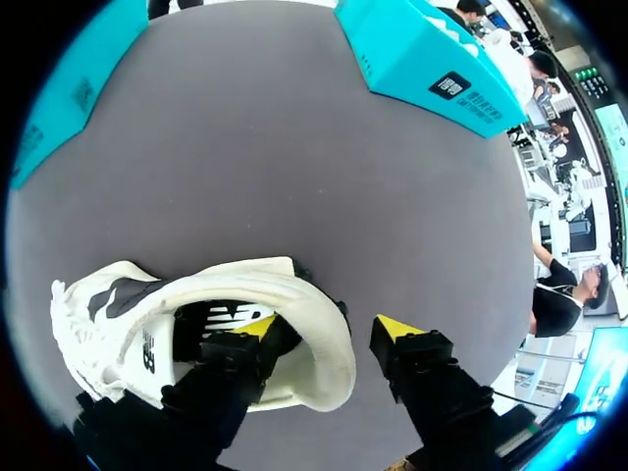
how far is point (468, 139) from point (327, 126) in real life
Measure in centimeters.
approximately 31.7 cm

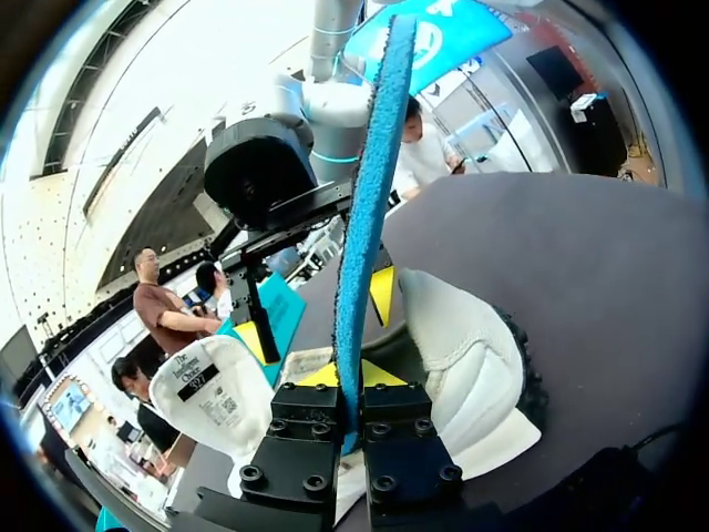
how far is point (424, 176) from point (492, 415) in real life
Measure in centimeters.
approximately 126.4 cm

